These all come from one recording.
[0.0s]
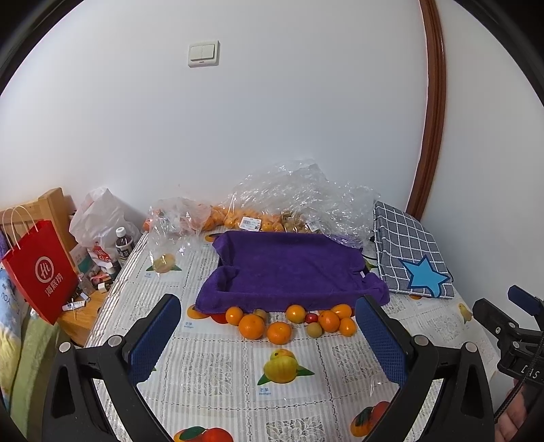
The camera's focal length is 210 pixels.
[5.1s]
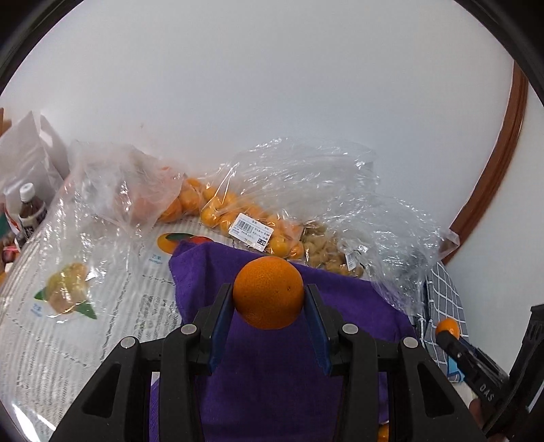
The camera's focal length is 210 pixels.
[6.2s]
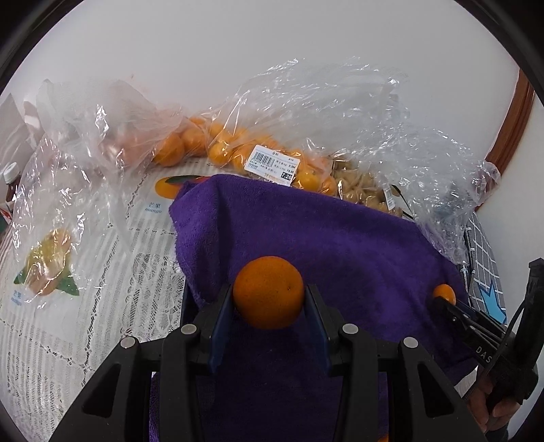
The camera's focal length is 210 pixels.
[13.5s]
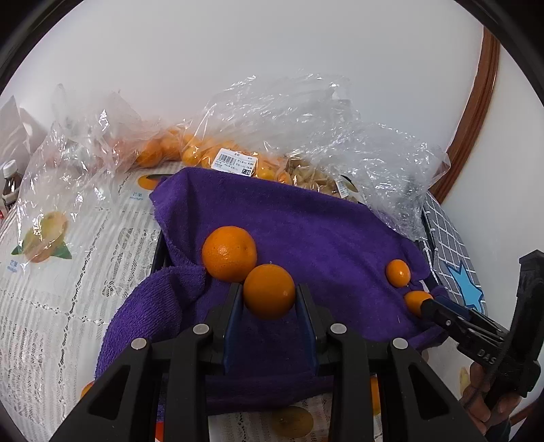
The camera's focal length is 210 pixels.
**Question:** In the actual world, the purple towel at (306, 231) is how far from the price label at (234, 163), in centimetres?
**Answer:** Approx. 13.6cm.

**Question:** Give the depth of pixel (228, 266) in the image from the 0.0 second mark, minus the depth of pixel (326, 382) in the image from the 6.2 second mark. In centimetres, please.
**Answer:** 31.2cm.

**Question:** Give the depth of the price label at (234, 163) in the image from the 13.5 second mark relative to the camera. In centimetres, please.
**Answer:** Approx. 27.6cm.

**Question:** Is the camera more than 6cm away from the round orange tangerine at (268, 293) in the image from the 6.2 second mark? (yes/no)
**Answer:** Yes.

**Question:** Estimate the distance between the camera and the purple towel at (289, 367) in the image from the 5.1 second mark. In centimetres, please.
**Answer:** Approx. 18.6cm.

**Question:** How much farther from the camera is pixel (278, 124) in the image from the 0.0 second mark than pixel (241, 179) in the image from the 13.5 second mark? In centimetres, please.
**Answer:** 32.7cm.

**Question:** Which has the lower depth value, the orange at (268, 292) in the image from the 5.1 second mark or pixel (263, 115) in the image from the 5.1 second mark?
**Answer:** The orange at (268, 292) in the image from the 5.1 second mark.

